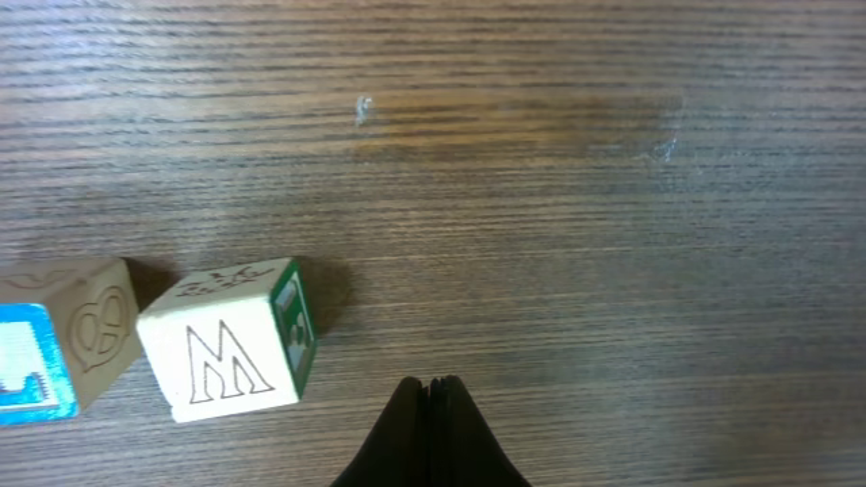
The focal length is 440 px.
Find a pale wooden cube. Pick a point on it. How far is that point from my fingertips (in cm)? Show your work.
Where the fingertips would meet: pixel (429, 400), depth ~ 9.5 cm
Pale wooden cube: pixel (226, 336), depth ~ 9.9 cm
Forward = object depth - fingertip depth = 9.9 - 9.5 = 0.4 cm
Right of the fingertips ~ -4.6 cm
Down from the fingertips ~ -1.3 cm
Distance = sqrt(forward**2 + right**2 + down**2) = sqrt(0.4**2 + (-4.6)**2 + (-1.3)**2) = 4.8 cm
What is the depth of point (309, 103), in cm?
11.4
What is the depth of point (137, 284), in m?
0.124
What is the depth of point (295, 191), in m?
0.120
